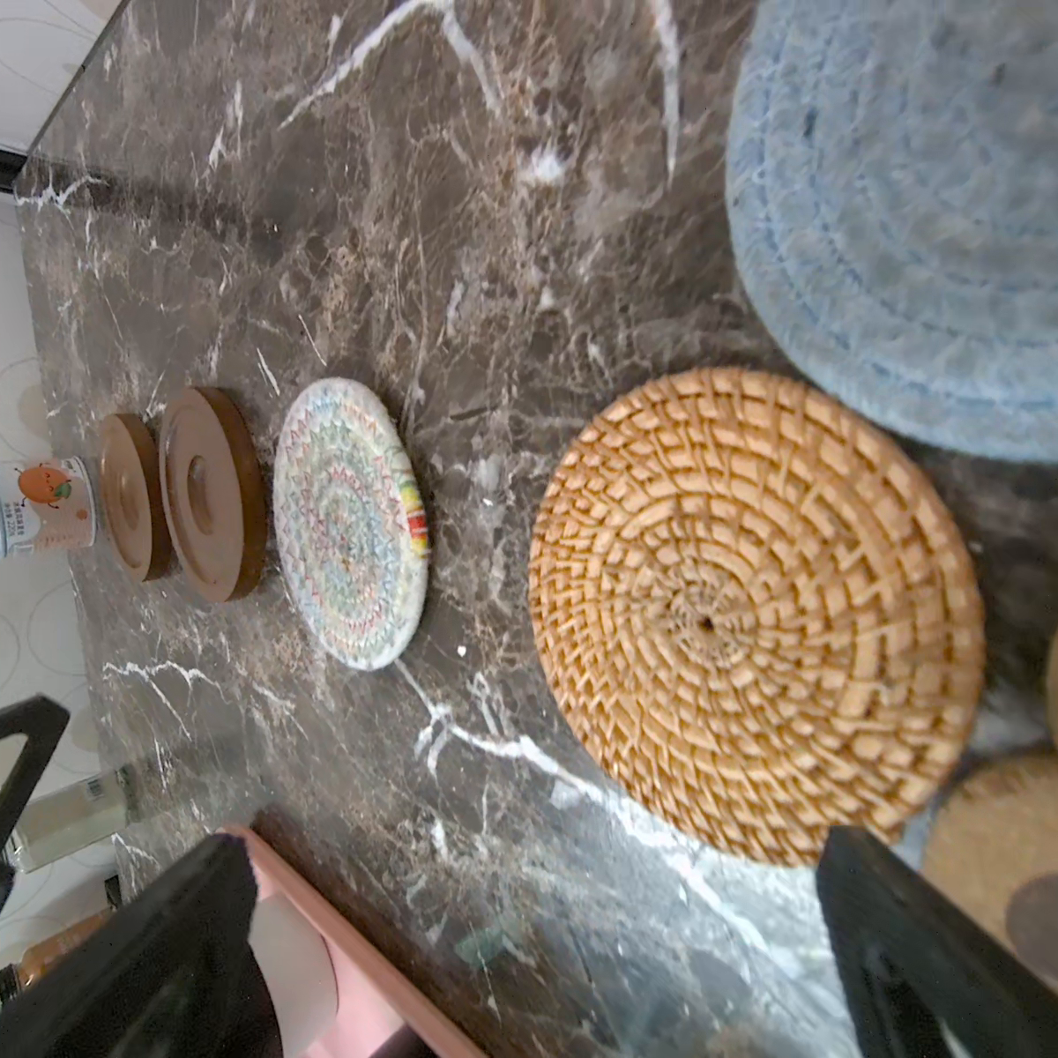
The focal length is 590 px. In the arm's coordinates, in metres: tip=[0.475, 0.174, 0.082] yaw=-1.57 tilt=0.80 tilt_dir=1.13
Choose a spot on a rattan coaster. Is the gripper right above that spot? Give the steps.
Rattan coaster: pixel (757, 611)
Spot straight below the gripper: (708, 720)
Error right in the picture ≈ 0.010 m
Error up in the picture ≈ 0.027 m
Picture right, in the arm's axes = (cos(yaw), sin(yaw)) = (cos(-1.57), sin(-1.57)) = (0.001, -1.000)
Picture up, in the arm's axes = (-sin(yaw), cos(yaw)) = (1.000, 0.001)
Move = error right * picture right + error up * picture up = 0.010 * (0.001, -1.000) + 0.027 * (1.000, 0.001) = (0.027, -0.010) m
Target = tip + move = (0.475, 0.174) + (0.027, -0.010) = (0.502, 0.164) m
Distance to move = sqrt(0.027^2 + (-0.010)^2) = 0.029 m
Lined up (within 0.02 m)? 0.029 >= 0.02, so no
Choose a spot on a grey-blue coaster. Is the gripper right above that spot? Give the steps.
Grey-blue coaster: pixel (1057, 204)
Spot straight below the gripper: (708, 720)
Error right in the picture ≈ 0.053 m
Error up in the picture ≈ 0.095 m
Picture right, in the arm's axes = (cos(yaw), sin(yaw)) = (cos(-1.57), sin(-1.57)) = (0.001, -1.000)
Picture up, in the arm's axes = (-sin(yaw), cos(yaw)) = (1.000, 0.001)
Move = error right * picture right + error up * picture up = 0.053 * (0.001, -1.000) + 0.095 * (1.000, 0.001) = (0.095, -0.053) m
Target = tip + move = (0.475, 0.174) + (0.095, -0.053) = (0.570, 0.121) m
Distance to move = sqrt(0.095^2 + (-0.053)^2) = 0.109 m
Lined up (within 0.02 m)? 0.109 >= 0.02, so no
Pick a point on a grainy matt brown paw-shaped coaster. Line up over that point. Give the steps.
Grainy matt brown paw-shaped coaster: pixel (211, 468)
Spot straight below the gripper: (708, 720)
Error right in the picture ≈ -0.276 m
Error up in the picture ≈ 0.044 m
Picture right, in the arm's axes = (cos(yaw), sin(yaw)) = (cos(-1.57), sin(-1.57)) = (0.001, -1.000)
Picture up, in the arm's axes = (-sin(yaw), cos(yaw)) = (1.000, 0.001)
Move = error right * picture right + error up * picture up = -0.276 * (0.001, -1.000) + 0.044 * (1.000, 0.001) = (0.044, 0.276) m
Target = tip + move = (0.475, 0.174) + (0.044, 0.276) = (0.519, 0.450) m
Distance to move = sqrt(0.044^2 + 0.276^2) = 0.279 m
Lined up before the move (within 0.02 m)? 0.279 >= 0.02, so no
